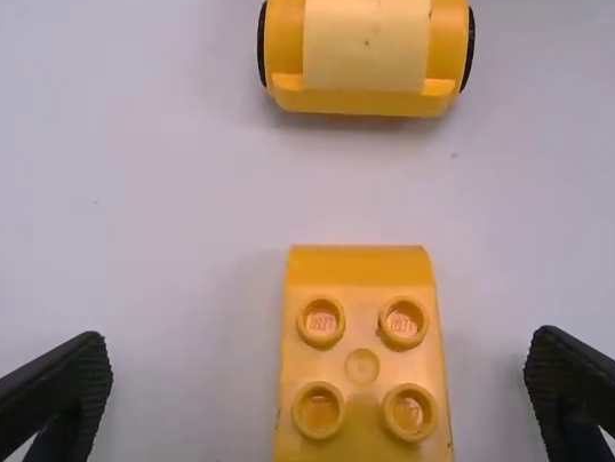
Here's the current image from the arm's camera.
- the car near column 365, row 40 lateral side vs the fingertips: Right.
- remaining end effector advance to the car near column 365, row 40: 4.9 cm.
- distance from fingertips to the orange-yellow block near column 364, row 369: 1.4 cm.
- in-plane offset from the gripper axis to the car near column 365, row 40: 1.2 cm right / 5.7 cm up.
